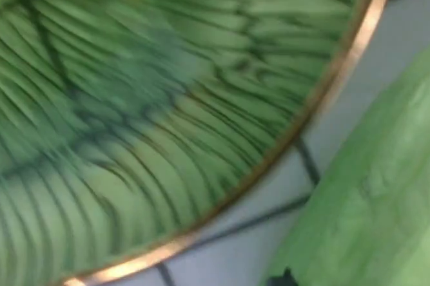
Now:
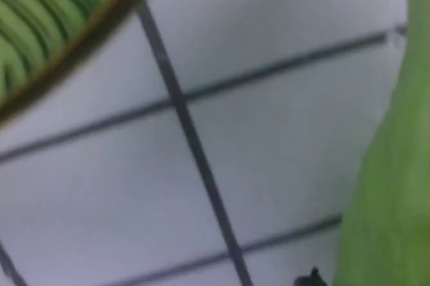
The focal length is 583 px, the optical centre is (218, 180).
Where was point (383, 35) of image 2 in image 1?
out of view
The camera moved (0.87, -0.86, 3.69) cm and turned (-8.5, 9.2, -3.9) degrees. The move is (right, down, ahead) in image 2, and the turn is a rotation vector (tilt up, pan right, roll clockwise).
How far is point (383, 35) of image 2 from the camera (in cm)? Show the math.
Match in image 1: out of view, so can't triangulate
Estimated depth ≈ 11.1 cm
